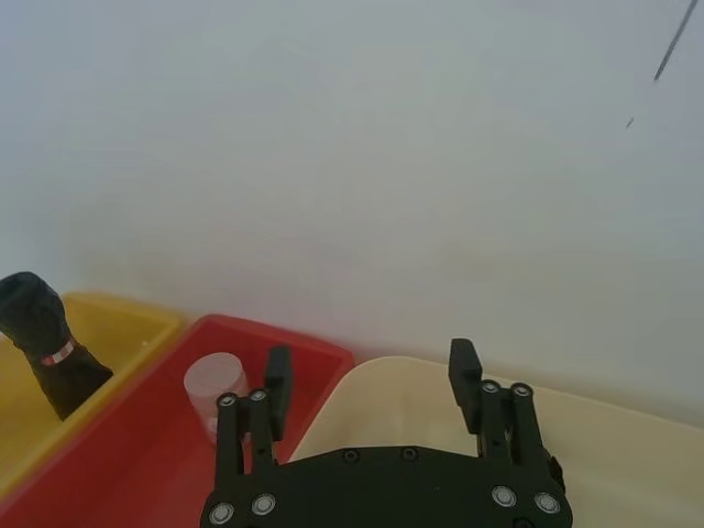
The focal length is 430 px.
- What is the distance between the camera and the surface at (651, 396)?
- About 33.5 centimeters from the camera.
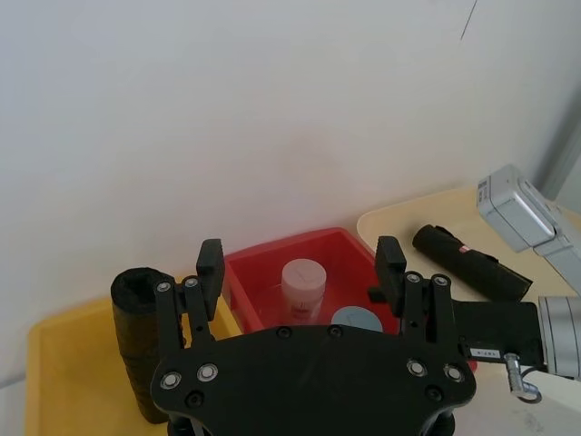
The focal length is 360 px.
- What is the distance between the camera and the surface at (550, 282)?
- About 56.9 centimeters from the camera.
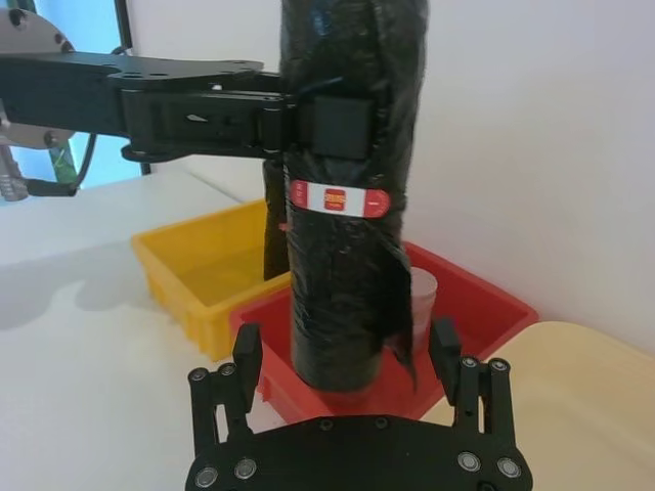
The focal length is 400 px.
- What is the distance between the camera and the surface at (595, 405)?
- About 36.3 centimeters from the camera.
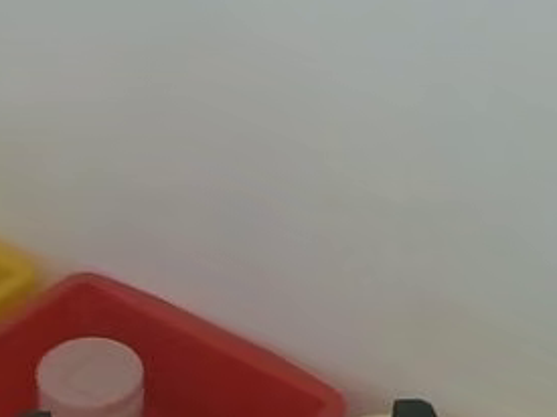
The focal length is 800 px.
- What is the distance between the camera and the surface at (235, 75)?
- About 37.5 centimeters from the camera.
